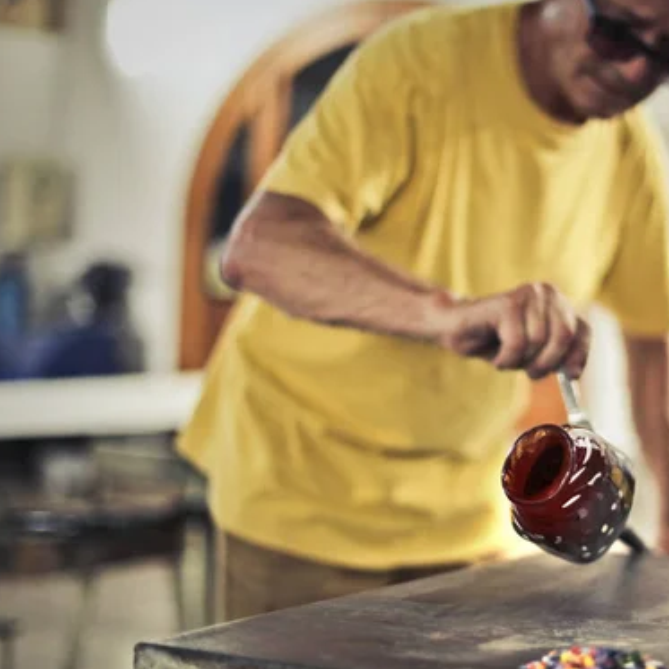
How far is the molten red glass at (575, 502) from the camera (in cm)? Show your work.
Endpoints: (568, 423), (568, 561)
True size ≈ 15.9 cm
Size in the image = 561 − 423 = 138 px
Focal length ≈ 1480 px
Depth = focal length × true size / size in the image = 1480 × 15.9 / 138 = 170.5 cm
